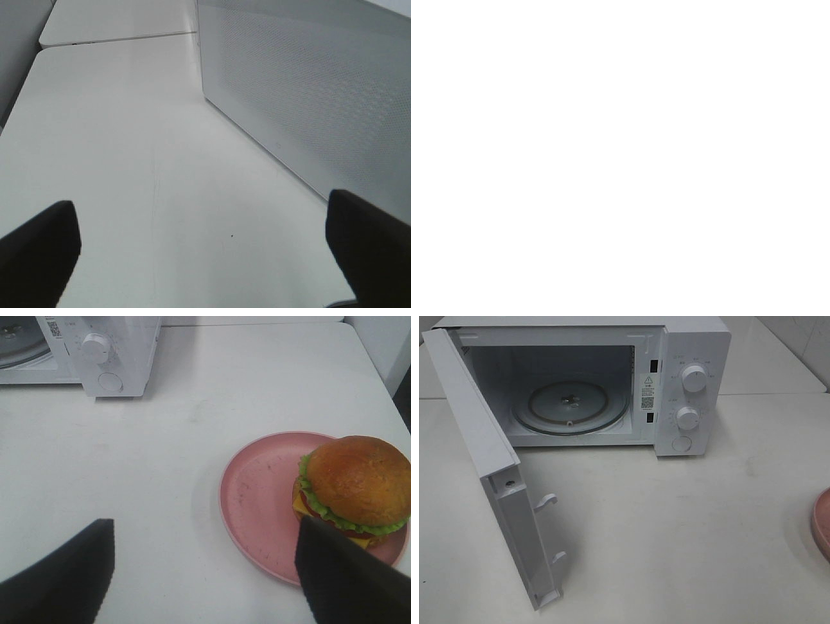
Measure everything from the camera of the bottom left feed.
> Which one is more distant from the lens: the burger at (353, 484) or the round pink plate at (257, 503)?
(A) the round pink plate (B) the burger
A
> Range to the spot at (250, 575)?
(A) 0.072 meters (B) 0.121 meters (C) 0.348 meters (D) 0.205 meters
C
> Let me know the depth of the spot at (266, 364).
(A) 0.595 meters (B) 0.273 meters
A
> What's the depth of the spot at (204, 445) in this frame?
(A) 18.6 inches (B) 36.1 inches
A
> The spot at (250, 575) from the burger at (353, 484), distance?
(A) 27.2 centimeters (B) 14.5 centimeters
B
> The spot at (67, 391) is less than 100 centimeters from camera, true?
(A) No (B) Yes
B
